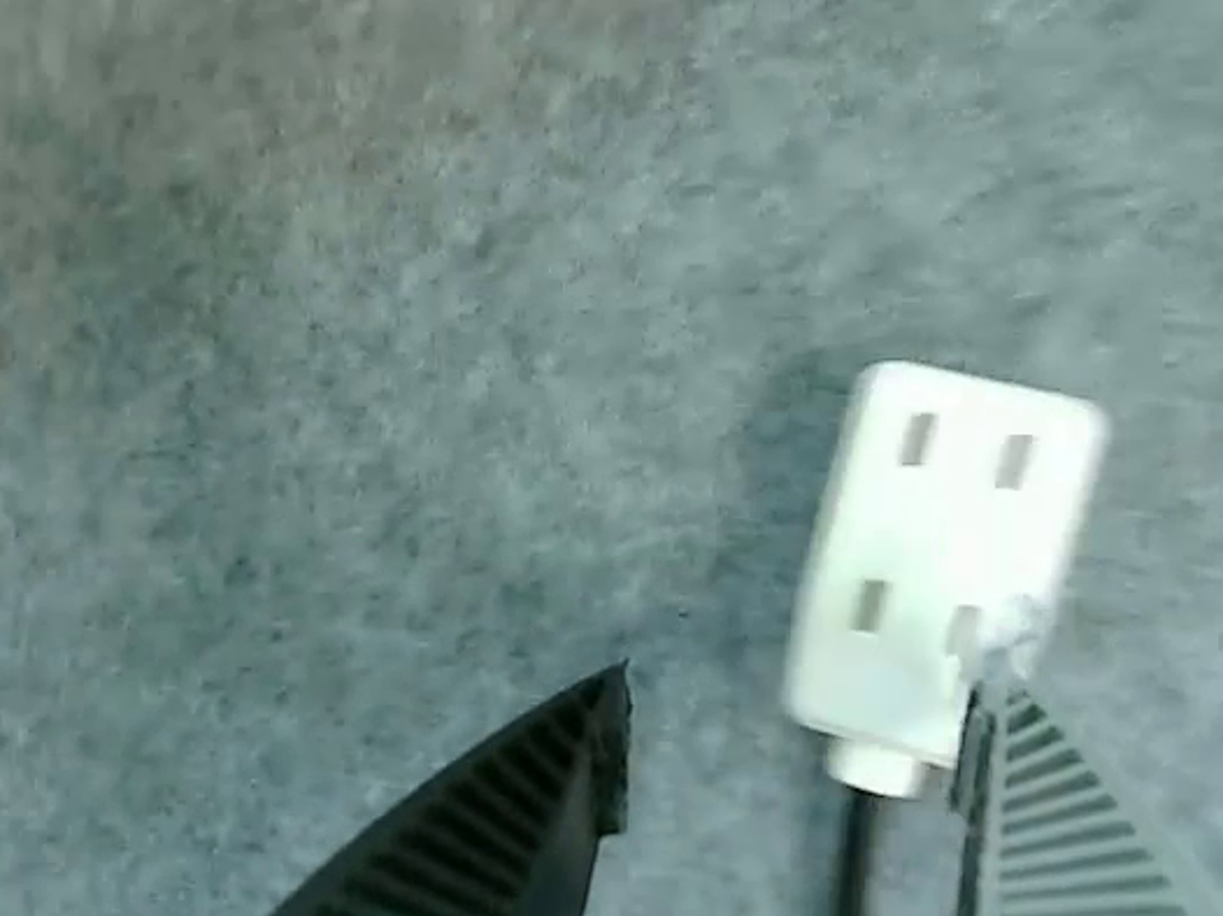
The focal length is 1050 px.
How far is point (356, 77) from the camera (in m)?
0.174
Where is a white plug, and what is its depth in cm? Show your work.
Pixel: (961, 484)
Opposite edges: (876, 791), (988, 383)
Apparent span = sqrt((988 - 876)^2 + (791 - 383)^2) = 423 px
Actual span: about 5.7 cm
Depth = focal length * actual span / apparent span = 1050 * 5.7 / 423 = 14.1 cm
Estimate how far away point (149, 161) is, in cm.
18.4
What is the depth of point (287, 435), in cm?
17.4
